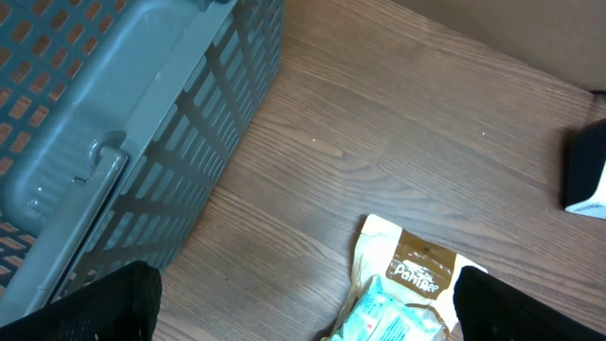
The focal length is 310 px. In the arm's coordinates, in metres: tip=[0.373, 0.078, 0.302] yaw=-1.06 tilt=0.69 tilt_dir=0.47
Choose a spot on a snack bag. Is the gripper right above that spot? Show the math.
Snack bag: at (399, 307)
Where the gripper would land: (294, 251)
Error right in the image ~ 0.111 m
Error up in the image ~ -0.055 m
Image right, in the arm's axes = (cos(yaw), sin(yaw)) = (cos(-1.06), sin(-1.06)) = (0.489, -0.872)
Image up, in the arm's axes = (-sin(yaw), cos(yaw)) = (0.872, 0.489)
Move = error right * image right + error up * image up = 0.111 * (0.489, -0.872) + (-0.055) * (0.872, 0.489) = (0.006, -0.124) m
Target = tip + move = (0.373, 0.078) + (0.006, -0.124) = (0.379, -0.046) m
Length of the move = sqrt(0.006**2 + (-0.124)**2) = 0.124 m
Lined up (within 0.02 m)? 0.124 >= 0.02, so no
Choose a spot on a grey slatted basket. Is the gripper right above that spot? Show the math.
Grey slatted basket: at (137, 76)
Where the gripper would land: (294, 251)
Error right in the image ~ -0.219 m
Error up in the image ~ 0.233 m
Image right, in the arm's axes = (cos(yaw), sin(yaw)) = (cos(-1.06), sin(-1.06)) = (0.489, -0.872)
Image up, in the arm's axes = (-sin(yaw), cos(yaw)) = (0.872, 0.489)
Move = error right * image right + error up * image up = -0.219 * (0.489, -0.872) + 0.233 * (0.872, 0.489) = (0.096, 0.305) m
Target = tip + move = (0.373, 0.078) + (0.096, 0.305) = (0.469, 0.383) m
Length of the move = sqrt(0.096**2 + 0.305**2) = 0.320 m
Lined up (within 0.02 m)? 0.320 >= 0.02, so no
